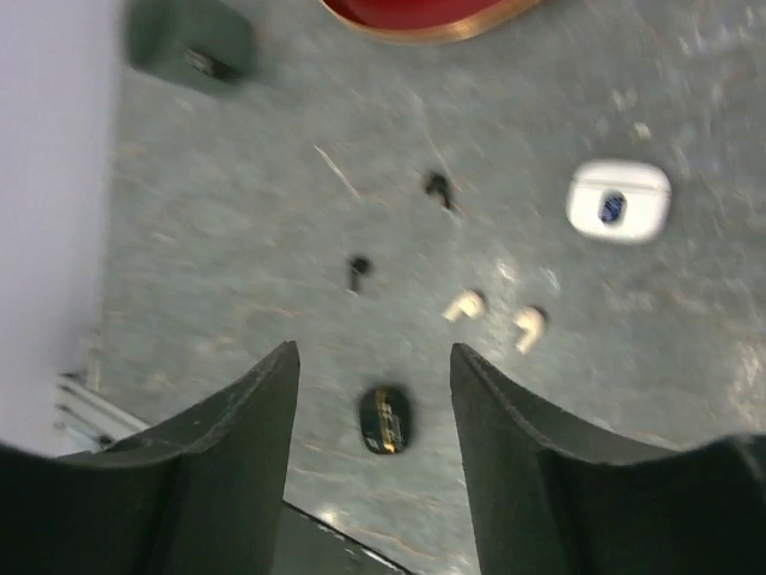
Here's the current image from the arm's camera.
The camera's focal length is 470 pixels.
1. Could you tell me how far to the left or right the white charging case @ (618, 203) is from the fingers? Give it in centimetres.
14.3 to the right
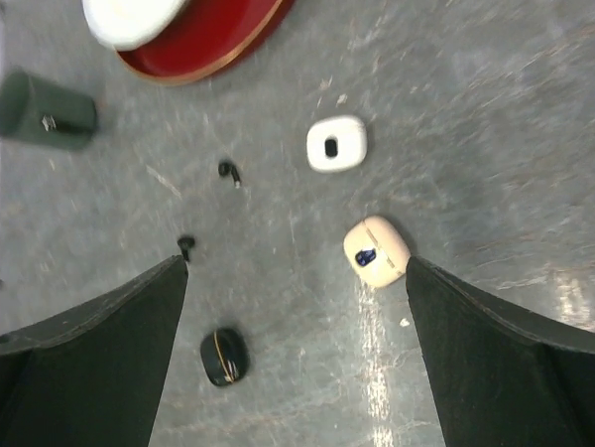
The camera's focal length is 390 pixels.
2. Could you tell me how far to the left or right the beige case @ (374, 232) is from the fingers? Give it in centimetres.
6.1 to the right
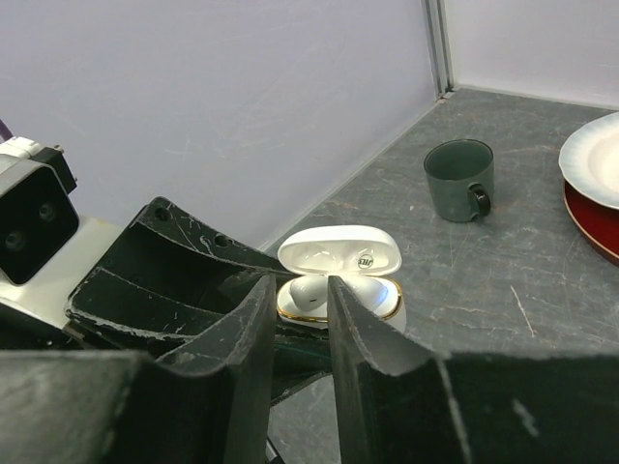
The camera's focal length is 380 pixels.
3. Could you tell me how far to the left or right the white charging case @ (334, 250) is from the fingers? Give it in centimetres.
1.3 to the right
